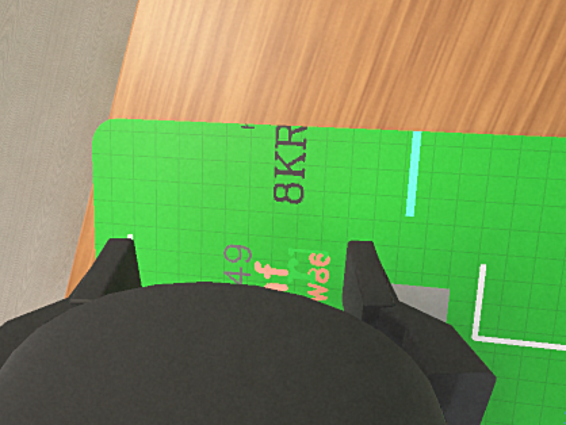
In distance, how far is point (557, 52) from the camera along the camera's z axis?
0.18 meters

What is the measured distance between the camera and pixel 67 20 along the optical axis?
0.61 m

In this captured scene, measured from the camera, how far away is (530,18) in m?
0.18

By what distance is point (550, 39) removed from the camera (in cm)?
18.4

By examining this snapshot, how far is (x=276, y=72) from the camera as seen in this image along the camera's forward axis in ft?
0.67

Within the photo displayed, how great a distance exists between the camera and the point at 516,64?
0.617 ft

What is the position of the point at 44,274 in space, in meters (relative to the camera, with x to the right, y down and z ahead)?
(-0.465, 0.117, 0.819)

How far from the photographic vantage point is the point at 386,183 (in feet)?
0.68

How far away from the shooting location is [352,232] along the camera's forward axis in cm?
21.6

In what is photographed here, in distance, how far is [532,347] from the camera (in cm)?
21.7
